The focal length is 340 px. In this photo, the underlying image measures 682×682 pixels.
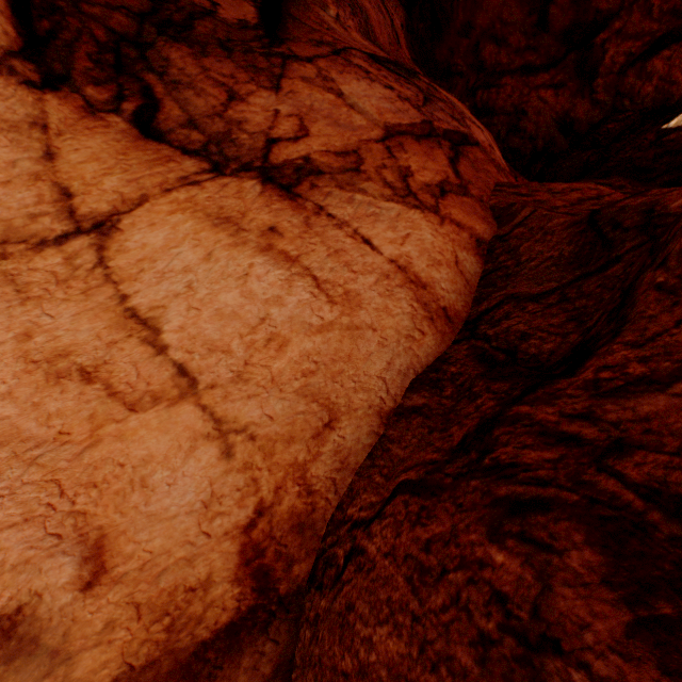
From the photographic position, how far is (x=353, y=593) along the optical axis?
202 cm

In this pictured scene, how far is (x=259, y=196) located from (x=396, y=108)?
2634 millimetres

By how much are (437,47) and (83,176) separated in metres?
12.7

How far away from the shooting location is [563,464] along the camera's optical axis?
154 centimetres

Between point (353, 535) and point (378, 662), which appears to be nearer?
point (378, 662)

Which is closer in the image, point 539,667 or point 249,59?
point 539,667

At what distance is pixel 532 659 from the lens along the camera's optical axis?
106 centimetres

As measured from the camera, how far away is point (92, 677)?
229 cm

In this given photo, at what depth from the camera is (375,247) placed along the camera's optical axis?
321 cm

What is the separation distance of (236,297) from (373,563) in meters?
2.13

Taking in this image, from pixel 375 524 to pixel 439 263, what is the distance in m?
2.39

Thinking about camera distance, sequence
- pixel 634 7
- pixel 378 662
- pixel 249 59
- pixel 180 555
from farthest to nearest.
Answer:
pixel 634 7 > pixel 249 59 > pixel 180 555 > pixel 378 662

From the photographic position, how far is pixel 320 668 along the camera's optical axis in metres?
2.03

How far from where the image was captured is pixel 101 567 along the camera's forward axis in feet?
7.54

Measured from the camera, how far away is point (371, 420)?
291 centimetres

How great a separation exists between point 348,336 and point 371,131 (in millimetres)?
2652

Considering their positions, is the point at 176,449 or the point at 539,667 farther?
the point at 176,449

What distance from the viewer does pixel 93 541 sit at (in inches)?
90.2

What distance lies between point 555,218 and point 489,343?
153cm

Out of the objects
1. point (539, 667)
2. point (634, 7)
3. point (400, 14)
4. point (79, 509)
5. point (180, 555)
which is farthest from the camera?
point (400, 14)

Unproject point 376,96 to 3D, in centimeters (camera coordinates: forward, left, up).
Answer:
(450, -47, 323)

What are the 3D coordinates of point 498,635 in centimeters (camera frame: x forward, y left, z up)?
(116, -53, -100)

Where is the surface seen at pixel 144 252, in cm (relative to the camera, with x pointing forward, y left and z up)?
(279, 161, 73)
